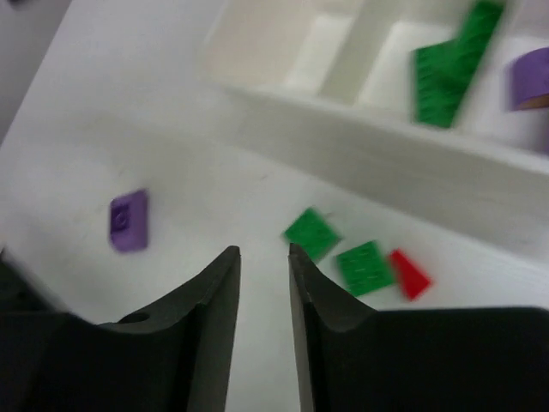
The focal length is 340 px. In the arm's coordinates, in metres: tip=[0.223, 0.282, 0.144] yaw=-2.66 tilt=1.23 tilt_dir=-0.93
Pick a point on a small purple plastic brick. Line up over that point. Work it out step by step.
Small purple plastic brick: at (129, 208)
Going straight down, the gripper lands at: (340, 279)
Gap right in the image ≈ -0.202 m
Gap up in the image ≈ 0.080 m
Image right, in the arm's axes = (cos(yaw), sin(yaw)) = (cos(-2.66), sin(-2.66)) = (-0.886, -0.463)
Image up, in the arm's axes = (-sin(yaw), cos(yaw)) = (0.463, -0.886)
Move = gap right × image right + gap up × image up = -0.202 × (-0.886, -0.463) + 0.080 × (0.463, -0.886) = (0.216, 0.023) m
New position = tip + move = (0.223, 0.282) + (0.216, 0.023) = (0.439, 0.305) m
Length of the move = √(0.216² + 0.023²) = 0.217 m
Already lined up (within 0.02 m)? 0.217 ≥ 0.02, so no
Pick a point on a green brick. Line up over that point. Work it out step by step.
Green brick: at (310, 232)
Going straight down, the gripper lands at: (340, 279)
Gap right in the image ≈ -0.014 m
Gap up in the image ≈ 0.033 m
Image right, in the arm's axes = (cos(yaw), sin(yaw)) = (cos(-2.66), sin(-2.66)) = (-0.886, -0.463)
Image up, in the arm's axes = (-sin(yaw), cos(yaw)) = (0.463, -0.886)
Move = gap right × image right + gap up × image up = -0.014 × (-0.886, -0.463) + 0.033 × (0.463, -0.886) = (0.028, -0.023) m
New position = tip + move = (0.223, 0.282) + (0.028, -0.023) = (0.251, 0.259) m
Length of the move = √(0.028² + (-0.023)²) = 0.036 m
Already lined up (within 0.02 m)? 0.036 ≥ 0.02, so no
